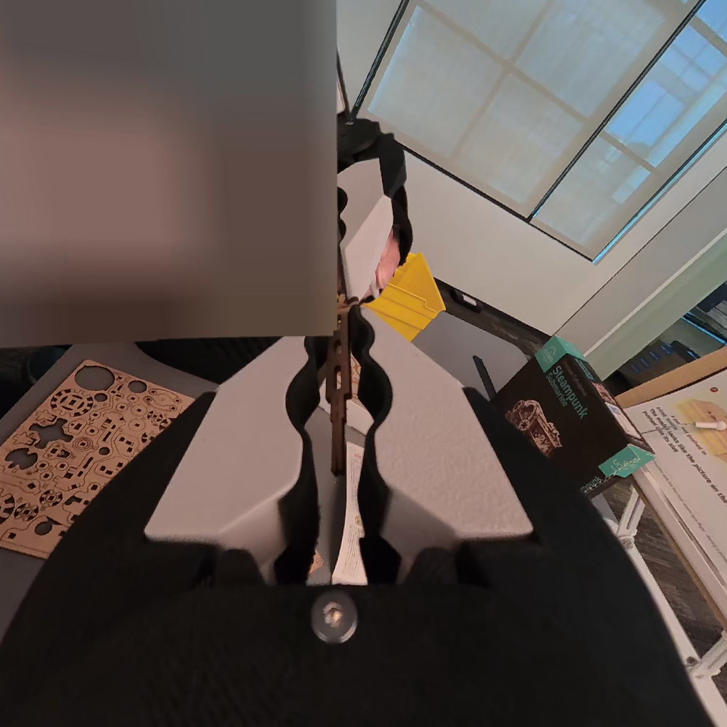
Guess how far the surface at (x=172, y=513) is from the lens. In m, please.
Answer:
about 0.066 m
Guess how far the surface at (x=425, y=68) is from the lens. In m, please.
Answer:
about 2.415 m
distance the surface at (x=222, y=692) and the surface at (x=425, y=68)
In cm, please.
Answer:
about 308.0 cm
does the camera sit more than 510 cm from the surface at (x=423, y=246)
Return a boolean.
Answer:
false
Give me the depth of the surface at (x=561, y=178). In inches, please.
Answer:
about 113.3 in
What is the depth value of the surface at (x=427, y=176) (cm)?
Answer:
about 276.7 cm
